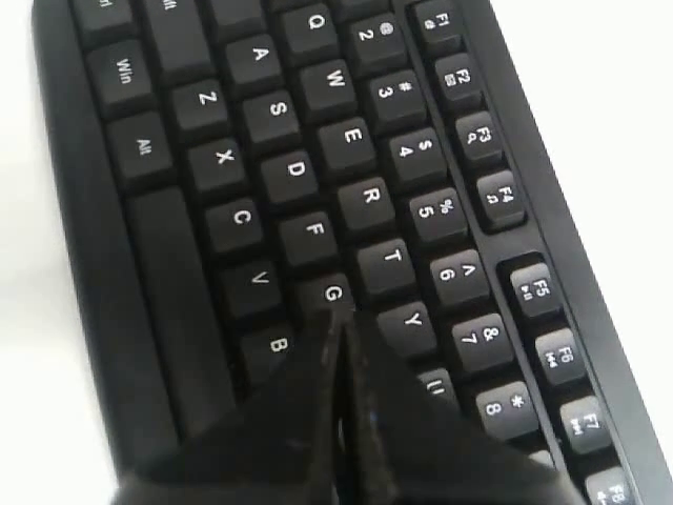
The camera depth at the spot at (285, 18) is 15.8 cm.
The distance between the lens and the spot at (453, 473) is 5.4 cm.
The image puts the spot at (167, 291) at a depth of 14.5 cm.
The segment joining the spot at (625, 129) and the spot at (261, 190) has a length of 12.5 cm.
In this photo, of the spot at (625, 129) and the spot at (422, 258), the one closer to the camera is the spot at (422, 258).
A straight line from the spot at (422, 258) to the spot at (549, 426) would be 5.6 cm long.
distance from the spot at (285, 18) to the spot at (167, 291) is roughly 8.8 cm
